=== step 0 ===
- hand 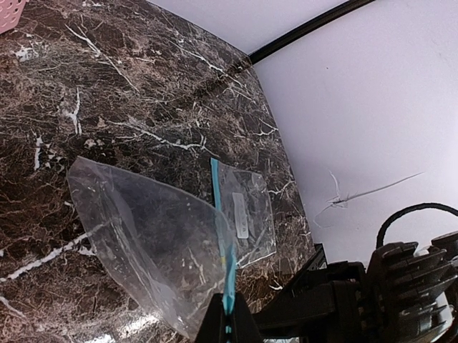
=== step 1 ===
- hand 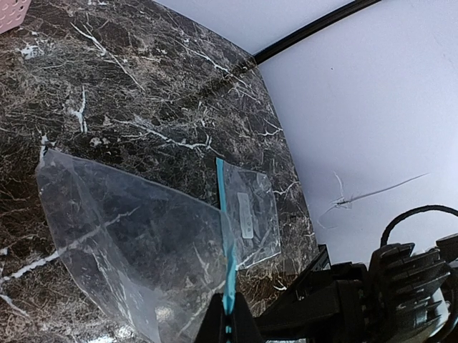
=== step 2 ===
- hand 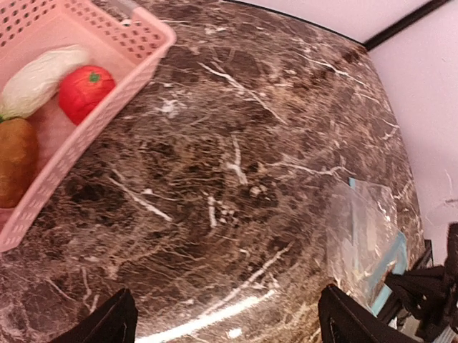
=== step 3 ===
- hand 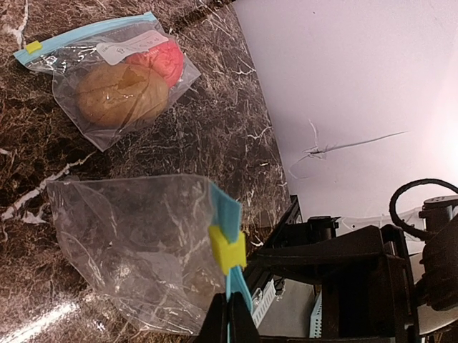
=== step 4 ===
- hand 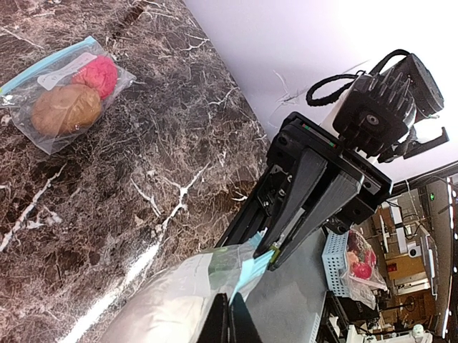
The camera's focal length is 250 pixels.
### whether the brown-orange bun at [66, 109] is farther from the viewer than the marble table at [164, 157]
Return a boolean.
False

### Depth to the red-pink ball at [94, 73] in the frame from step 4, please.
0.263 m

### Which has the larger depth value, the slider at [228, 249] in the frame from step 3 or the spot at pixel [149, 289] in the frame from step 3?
The spot at pixel [149, 289] in the frame from step 3

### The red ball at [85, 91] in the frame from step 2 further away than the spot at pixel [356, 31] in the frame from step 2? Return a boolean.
False

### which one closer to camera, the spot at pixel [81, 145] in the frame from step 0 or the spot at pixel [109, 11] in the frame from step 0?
The spot at pixel [81, 145] in the frame from step 0

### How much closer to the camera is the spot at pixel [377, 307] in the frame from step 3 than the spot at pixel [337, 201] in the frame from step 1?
0.633 m

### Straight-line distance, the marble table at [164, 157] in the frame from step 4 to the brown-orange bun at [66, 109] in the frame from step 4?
0.192 m

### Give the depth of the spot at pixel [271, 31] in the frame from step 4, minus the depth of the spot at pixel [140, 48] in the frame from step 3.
0.446 m

